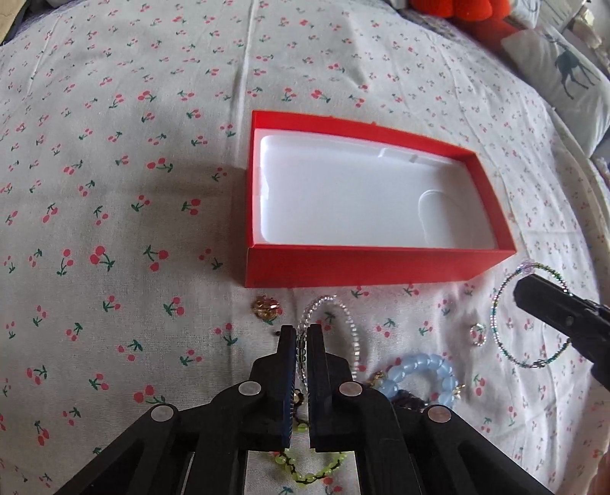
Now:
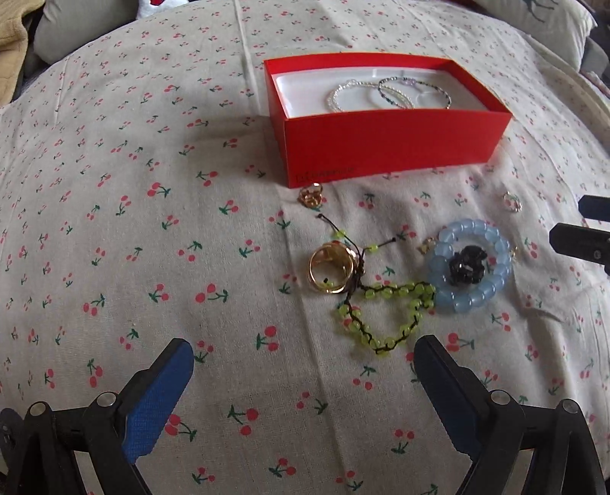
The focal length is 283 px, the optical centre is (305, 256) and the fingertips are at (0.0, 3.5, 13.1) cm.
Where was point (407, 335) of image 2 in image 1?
[328, 474]
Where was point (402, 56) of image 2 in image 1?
[418, 137]
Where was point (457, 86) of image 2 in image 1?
[469, 186]
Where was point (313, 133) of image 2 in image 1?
[281, 257]
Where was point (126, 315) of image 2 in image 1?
[68, 394]
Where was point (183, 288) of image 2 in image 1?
[122, 383]
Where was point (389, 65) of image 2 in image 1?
[401, 145]
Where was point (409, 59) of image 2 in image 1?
[426, 142]
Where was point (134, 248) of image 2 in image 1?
[74, 323]
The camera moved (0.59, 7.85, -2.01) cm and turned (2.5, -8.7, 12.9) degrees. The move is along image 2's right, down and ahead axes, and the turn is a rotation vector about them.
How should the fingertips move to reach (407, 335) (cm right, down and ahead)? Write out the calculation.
In image 1: (328, 474)
Lens distortion: too large to triangulate
Estimated depth ≈ 14.2 cm
Right of the camera ≈ 5.5 cm
Down from the camera ≈ 4.3 cm
From the fingertips = (right, down, depth) − fingertips = (5.5, 4.3, 14.2) − (0.0, 3.5, 13.1) = (5.5, 0.8, 1.1) cm
Between the fingers? no
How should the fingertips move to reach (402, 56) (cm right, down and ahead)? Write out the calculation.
In image 1: (418, 137)
Lens distortion: too large to triangulate
Estimated depth ≈ 19.2 cm
Right of the camera ≈ 8.5 cm
Down from the camera ≈ -17.6 cm
From the fingertips = (right, down, depth) − fingertips = (8.5, -17.6, 19.2) − (0.0, 3.5, 13.1) = (8.5, -21.1, 6.1) cm
Between the fingers? no
